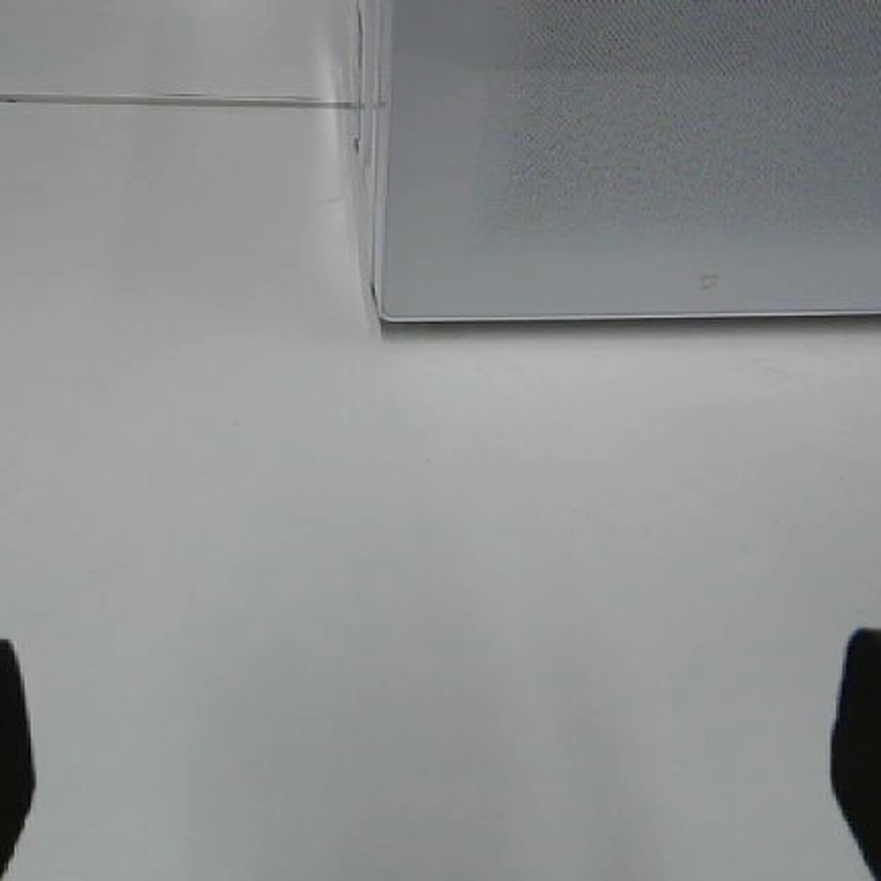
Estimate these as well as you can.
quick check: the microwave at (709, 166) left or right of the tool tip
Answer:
right
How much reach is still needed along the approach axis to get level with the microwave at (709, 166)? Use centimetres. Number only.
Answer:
38.2
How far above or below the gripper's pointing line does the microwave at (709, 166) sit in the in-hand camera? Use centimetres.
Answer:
2.7 up
